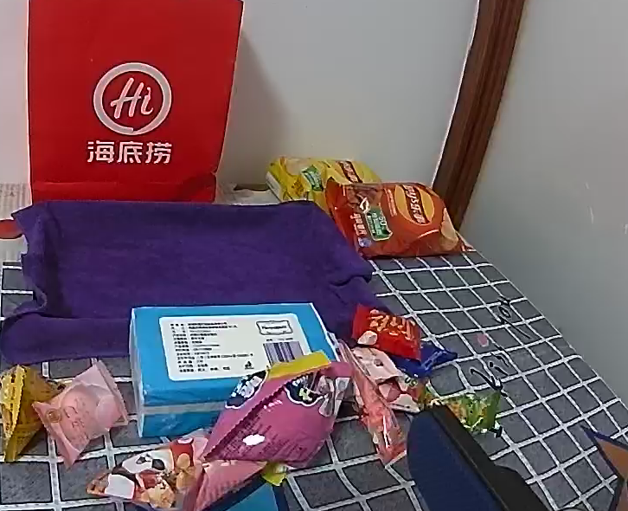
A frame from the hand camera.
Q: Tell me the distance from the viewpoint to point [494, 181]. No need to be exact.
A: About 35 inches.
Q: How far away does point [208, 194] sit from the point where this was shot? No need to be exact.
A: About 25 inches.
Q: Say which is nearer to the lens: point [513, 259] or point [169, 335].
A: Point [169, 335].
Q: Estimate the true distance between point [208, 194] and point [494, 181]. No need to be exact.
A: About 20 inches.
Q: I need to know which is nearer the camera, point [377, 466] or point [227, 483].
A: Point [227, 483].
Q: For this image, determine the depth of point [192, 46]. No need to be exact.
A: About 21 inches.
